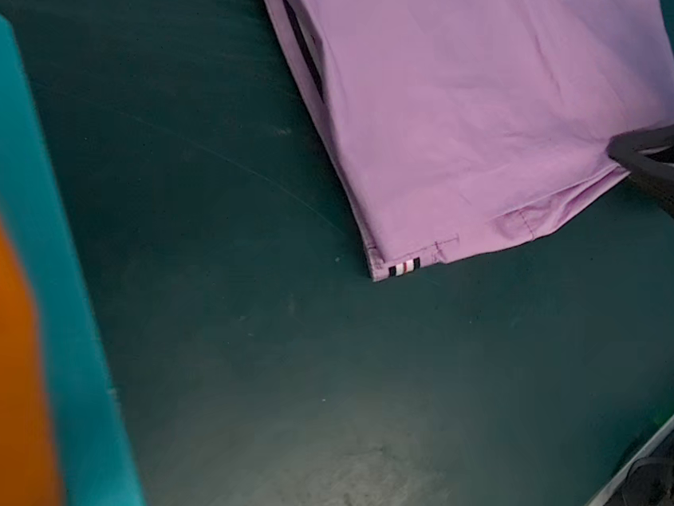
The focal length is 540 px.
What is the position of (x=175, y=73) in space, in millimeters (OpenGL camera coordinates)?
(-72, 80, -291)

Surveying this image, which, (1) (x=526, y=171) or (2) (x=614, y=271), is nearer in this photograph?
(1) (x=526, y=171)

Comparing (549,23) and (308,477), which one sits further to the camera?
(549,23)

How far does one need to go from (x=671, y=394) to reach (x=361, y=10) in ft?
1.233

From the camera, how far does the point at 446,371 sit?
0.324 metres

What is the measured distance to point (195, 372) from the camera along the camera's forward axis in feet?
0.905

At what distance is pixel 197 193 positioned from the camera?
0.287m

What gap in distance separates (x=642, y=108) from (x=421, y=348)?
25.2cm

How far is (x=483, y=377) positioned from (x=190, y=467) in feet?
0.568

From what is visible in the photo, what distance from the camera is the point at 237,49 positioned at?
303 millimetres

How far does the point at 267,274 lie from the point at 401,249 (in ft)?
0.230

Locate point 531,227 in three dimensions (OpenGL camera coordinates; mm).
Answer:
(128, 16, -334)

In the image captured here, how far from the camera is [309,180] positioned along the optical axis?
30.7 cm

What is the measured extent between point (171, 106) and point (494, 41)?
0.185m

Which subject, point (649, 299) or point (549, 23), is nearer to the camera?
point (549, 23)

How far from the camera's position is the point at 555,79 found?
34.4cm

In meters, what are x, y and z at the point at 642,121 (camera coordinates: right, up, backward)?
(0.235, 0.096, -0.375)

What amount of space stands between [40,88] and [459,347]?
0.239 meters

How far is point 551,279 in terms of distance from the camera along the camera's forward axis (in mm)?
369

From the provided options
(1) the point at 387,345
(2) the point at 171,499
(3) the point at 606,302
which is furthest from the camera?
(3) the point at 606,302

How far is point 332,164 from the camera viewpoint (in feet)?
1.023

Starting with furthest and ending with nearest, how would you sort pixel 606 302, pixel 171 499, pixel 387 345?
pixel 606 302 → pixel 387 345 → pixel 171 499

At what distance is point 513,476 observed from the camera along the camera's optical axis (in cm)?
33.3
